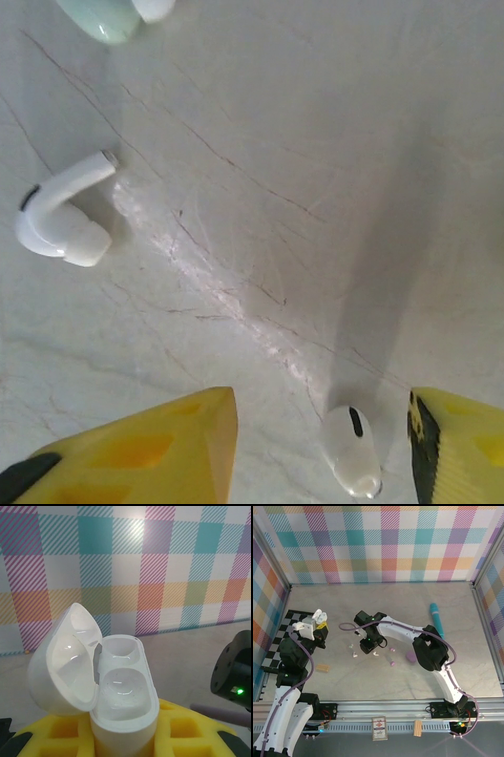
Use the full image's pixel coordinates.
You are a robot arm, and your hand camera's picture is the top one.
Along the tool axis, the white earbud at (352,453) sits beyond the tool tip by 0.012 metres.
